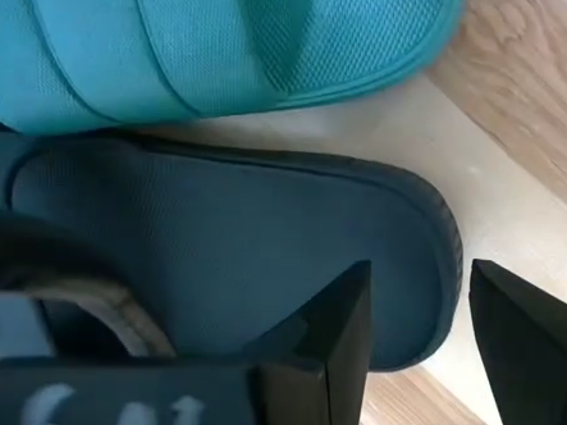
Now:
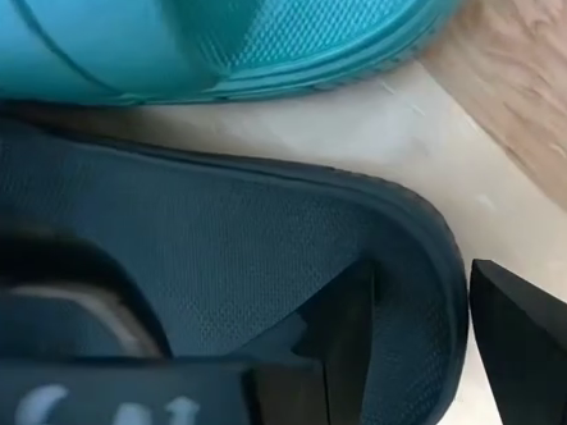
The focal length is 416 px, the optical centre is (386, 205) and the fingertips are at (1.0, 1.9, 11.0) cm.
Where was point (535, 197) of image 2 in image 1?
[511, 167]
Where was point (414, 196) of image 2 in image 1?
[415, 179]
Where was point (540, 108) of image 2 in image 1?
[512, 102]
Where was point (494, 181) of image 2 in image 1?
[481, 157]
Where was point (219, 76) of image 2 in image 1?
[281, 99]
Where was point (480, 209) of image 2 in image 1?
[471, 178]
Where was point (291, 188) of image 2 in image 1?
[322, 182]
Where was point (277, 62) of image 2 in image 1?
[324, 86]
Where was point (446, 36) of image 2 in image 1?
[441, 52]
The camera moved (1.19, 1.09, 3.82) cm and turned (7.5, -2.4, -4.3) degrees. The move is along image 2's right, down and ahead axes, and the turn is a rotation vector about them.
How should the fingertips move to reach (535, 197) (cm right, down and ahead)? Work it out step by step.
Same point in image 1: (511, 167)
Lens distortion: small
Corrected for the turn = (511, 167) rotated by (-7.5, 2.4, 4.3) degrees = (530, 232)
Disparity in y = 232 - 197 = 35 px
Pixels from centre = 232 - 205 = 27 px
Depth = (focal length × move down - pixels from centre × move ahead) / disparity = (416 × 1.09 - 27 × 3.82) / 35 = (453.44 - 103.14) / 35 = 350.3 / 35 = 10.0 cm
Right of the camera = (x - centre x) × depth / focal length = (535 - 386) × 10.0 / 416 = 3.6 cm
Down from the camera = (y - centre y) × depth / focal length = (197 - 205) × 10.0 / 416 = -0.2 cm
Offset = (right, down, depth) - fingertips = (3.6, -0.2, 10.0) - (1.0, 1.9, 11.0) = (2.6, -2.1, -1.0) cm
Is that point where the fingertips would close? no
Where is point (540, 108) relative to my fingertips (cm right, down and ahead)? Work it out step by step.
Same point in image 1: (512, 102)
Lens distortion: small
Corrected for the turn = (512, 102) rotated by (-7.5, 2.4, 4.3) degrees = (534, 167)
Disparity in y = 167 - 108 = 59 px
Pixels from centre = 167 - 205 = -38 px
Depth = (focal length × move down - pixels from centre × move ahead) / disparity = (416 × 1.09 - (-38) × 3.82) / 59 = (453.44 - (-145.16)) / 59 = 598.6 / 59 = 10.1 cm
Right of the camera = (x - centre x) × depth / focal length = (540 - 386) × 10.1 / 416 = 3.7 cm
Down from the camera = (y - centre y) × depth / focal length = (108 - 205) × 10.1 / 416 = -2.4 cm
Offset = (right, down, depth) - fingertips = (3.7, -2.4, 10.1) - (1.0, 1.9, 11.0) = (2.7, -4.3, -0.9) cm
Is that point where the fingertips would close? no
